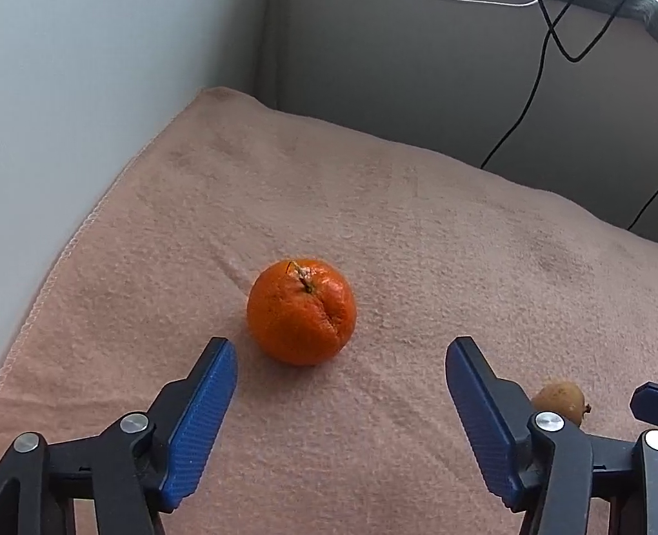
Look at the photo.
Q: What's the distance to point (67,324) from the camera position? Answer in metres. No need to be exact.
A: 0.13
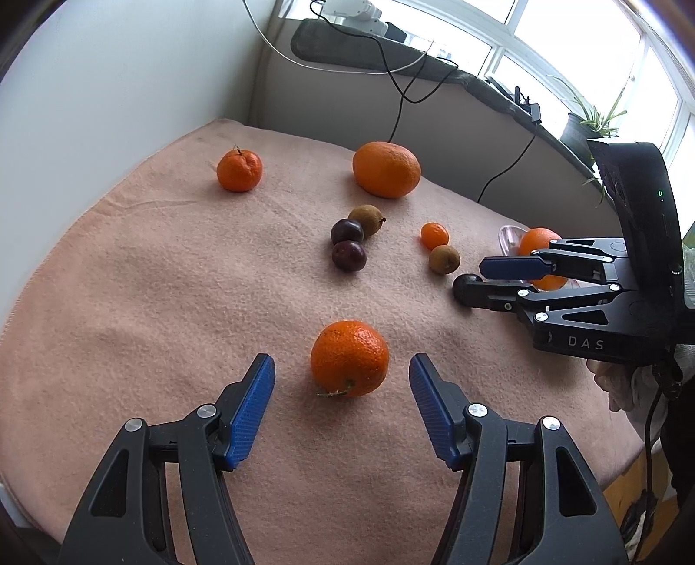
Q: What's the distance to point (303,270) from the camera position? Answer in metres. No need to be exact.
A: 0.17
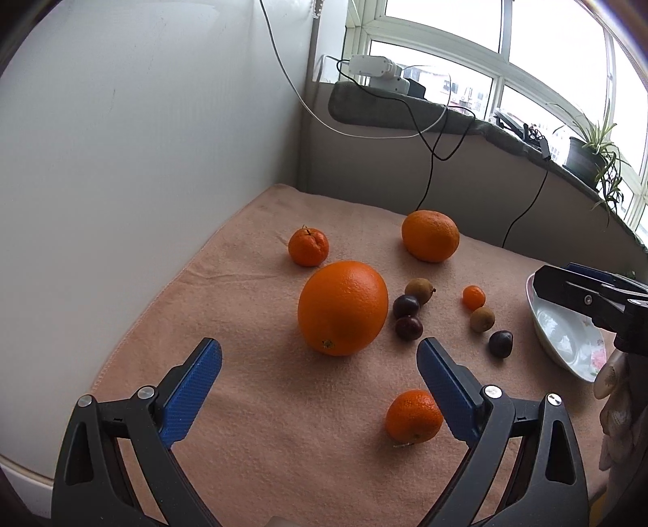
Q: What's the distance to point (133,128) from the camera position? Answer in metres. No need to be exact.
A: 0.11
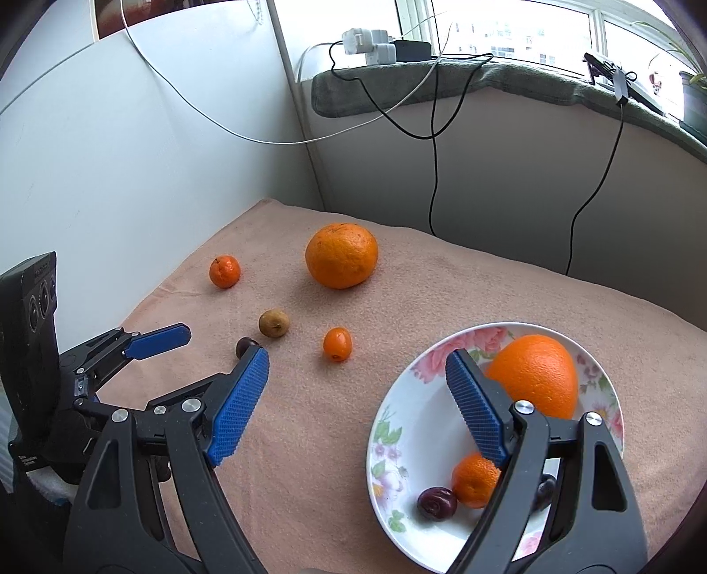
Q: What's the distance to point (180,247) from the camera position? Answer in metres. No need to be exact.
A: 0.35
